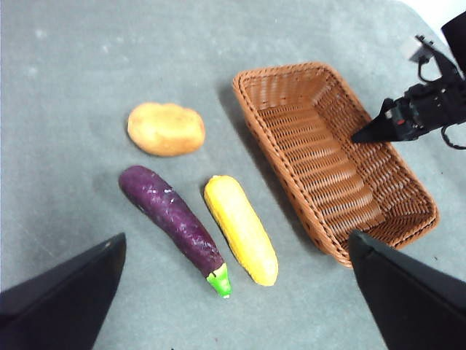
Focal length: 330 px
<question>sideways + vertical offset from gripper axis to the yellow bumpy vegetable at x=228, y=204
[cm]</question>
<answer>It's 1.1 cm left and 8.6 cm down.</answer>
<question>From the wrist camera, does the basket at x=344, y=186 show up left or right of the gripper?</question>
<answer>Confirmed: right.</answer>
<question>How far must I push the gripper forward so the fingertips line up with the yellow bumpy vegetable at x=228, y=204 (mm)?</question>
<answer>About 216 mm, forward only.</answer>
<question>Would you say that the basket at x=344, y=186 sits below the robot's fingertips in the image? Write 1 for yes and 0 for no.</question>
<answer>0.</answer>
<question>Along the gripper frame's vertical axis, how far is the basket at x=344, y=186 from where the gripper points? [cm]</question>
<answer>It's 10.9 cm down.</answer>
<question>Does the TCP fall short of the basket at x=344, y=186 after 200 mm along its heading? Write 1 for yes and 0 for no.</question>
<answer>1</answer>
